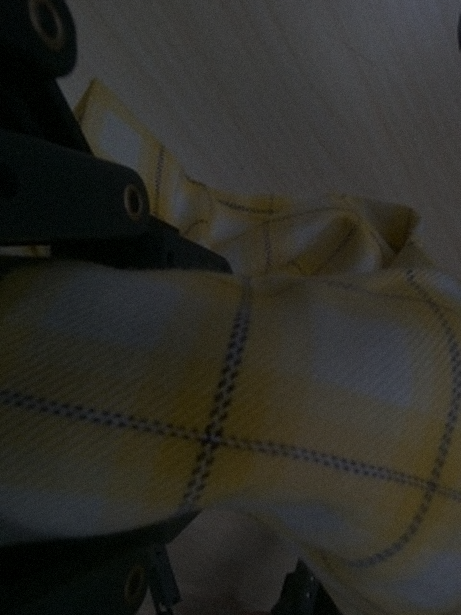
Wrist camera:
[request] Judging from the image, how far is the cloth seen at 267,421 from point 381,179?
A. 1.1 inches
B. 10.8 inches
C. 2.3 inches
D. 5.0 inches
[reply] B
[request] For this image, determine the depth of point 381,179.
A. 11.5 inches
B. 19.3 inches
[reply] A
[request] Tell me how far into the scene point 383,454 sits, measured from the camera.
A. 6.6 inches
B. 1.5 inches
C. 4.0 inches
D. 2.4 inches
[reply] D
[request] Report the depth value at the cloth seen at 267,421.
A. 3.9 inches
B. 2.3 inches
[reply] B
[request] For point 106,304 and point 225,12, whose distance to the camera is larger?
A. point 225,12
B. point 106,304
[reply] A
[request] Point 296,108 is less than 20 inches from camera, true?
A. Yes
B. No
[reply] A
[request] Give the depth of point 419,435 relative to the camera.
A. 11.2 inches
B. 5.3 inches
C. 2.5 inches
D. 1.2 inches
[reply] C
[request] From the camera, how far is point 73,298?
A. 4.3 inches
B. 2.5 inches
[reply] B
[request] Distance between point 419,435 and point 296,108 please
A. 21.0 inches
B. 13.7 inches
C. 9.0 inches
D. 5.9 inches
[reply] C
